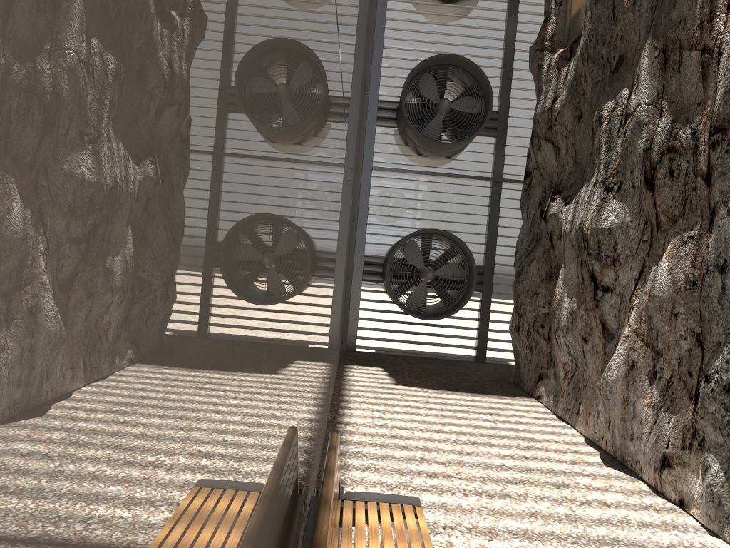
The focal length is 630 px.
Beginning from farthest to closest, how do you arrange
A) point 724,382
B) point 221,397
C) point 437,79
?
point 437,79 > point 724,382 > point 221,397

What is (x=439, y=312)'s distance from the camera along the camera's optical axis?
11401 millimetres

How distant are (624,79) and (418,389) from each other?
4783 millimetres

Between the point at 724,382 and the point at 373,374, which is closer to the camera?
the point at 724,382

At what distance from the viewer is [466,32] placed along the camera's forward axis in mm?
12458

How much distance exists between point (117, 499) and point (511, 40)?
13.2 meters

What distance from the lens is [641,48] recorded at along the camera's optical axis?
652 cm

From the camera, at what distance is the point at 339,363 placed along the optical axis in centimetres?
1069

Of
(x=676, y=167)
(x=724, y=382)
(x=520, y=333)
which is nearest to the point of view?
(x=724, y=382)

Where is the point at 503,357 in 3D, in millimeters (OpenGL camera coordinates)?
(2752, -1663, -12548)

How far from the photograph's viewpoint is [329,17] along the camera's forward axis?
6.19 feet

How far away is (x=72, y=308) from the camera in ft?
1.10

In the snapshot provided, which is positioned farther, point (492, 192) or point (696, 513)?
point (492, 192)

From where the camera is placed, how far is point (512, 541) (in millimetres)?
4051

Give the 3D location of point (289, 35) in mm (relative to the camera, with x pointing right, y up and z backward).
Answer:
(-127, 402, -1066)

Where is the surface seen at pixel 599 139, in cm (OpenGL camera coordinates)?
(272, 156, -732)

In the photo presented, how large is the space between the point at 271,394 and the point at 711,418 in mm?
4505

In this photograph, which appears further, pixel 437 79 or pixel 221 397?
pixel 437 79

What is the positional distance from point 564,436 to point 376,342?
5.87 m

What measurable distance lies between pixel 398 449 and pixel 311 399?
3.29 meters

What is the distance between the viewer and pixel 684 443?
503 cm

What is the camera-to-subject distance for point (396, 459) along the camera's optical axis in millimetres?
5574

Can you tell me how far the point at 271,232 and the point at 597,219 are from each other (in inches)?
251
